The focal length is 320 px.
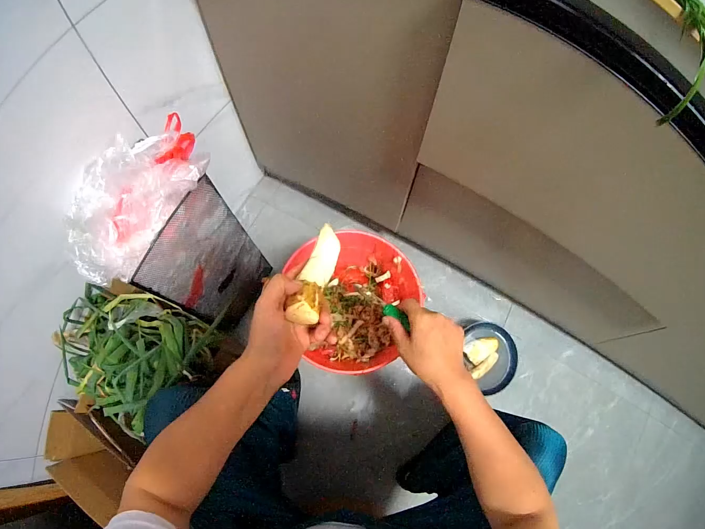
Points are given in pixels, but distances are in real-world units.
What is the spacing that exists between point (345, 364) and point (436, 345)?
0.250 metres

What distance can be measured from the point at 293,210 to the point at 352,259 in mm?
343

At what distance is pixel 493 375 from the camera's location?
0.757 metres

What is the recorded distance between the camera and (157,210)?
1.259 ft

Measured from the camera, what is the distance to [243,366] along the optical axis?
0.303 meters

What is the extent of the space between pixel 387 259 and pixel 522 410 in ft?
2.098

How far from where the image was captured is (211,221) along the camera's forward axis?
1.686 ft

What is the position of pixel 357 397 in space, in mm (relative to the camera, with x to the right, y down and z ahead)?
(13, 346, 796)

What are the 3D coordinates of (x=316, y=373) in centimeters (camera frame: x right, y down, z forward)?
(-9.5, 28.6, 81.3)

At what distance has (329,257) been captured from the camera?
395mm

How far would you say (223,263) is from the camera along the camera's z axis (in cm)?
61.0

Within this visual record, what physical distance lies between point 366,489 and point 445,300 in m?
0.591

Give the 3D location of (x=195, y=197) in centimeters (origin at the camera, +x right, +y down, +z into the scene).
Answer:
(-23.6, -10.3, 44.3)

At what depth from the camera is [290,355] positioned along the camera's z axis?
343 mm

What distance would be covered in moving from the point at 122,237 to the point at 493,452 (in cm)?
57.4

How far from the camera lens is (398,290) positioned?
0.668m

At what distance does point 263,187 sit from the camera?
997mm

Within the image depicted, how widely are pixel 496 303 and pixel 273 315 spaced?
771 millimetres
